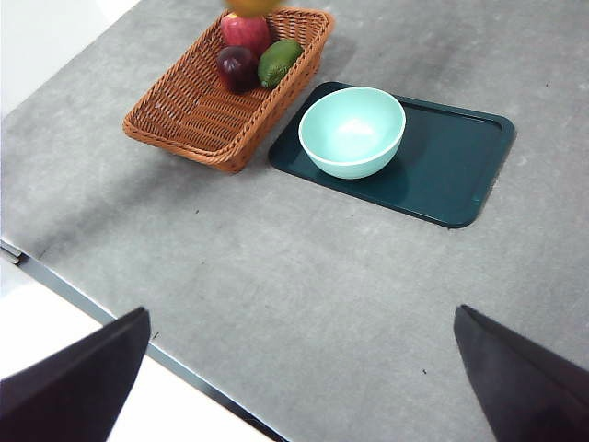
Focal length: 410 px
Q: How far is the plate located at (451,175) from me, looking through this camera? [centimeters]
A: Around 46.4cm
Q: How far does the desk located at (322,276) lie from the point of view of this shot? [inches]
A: Around 17.1in
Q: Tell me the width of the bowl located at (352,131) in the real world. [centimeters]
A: Around 11.8cm
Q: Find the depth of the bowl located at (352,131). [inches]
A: Around 20.2in
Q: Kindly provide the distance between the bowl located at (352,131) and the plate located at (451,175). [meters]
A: Around 0.130m
